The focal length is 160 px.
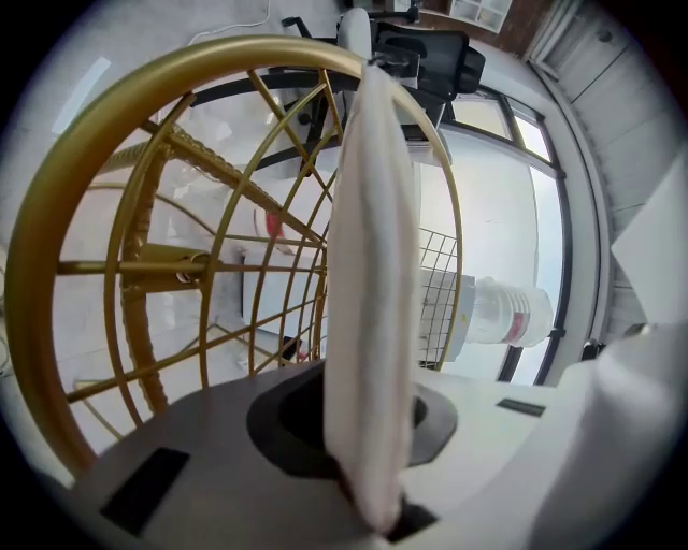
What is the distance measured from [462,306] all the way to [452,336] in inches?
3.92

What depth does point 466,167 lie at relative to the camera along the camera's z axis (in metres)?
1.007

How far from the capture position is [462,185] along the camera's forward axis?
102.3 cm

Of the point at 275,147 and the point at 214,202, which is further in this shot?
the point at 275,147

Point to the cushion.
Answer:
(370, 269)

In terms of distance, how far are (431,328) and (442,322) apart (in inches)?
1.38

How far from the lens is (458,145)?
100.5 cm

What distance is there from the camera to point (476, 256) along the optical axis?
1020 mm

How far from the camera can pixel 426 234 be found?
3.608 feet

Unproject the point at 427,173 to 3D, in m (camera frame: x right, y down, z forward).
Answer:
(0.664, -0.799, 1.078)

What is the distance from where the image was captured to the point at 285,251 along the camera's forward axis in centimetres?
52.9

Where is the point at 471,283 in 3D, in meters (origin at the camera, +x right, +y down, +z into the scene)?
(0.379, 0.027, 0.407)

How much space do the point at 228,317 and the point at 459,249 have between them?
749 millimetres

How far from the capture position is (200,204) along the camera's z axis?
395mm

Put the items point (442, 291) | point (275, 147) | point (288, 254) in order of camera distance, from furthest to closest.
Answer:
1. point (275, 147)
2. point (288, 254)
3. point (442, 291)

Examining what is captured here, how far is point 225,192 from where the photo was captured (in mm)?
459

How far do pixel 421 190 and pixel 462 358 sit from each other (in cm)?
135.4

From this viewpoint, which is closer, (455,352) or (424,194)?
(455,352)
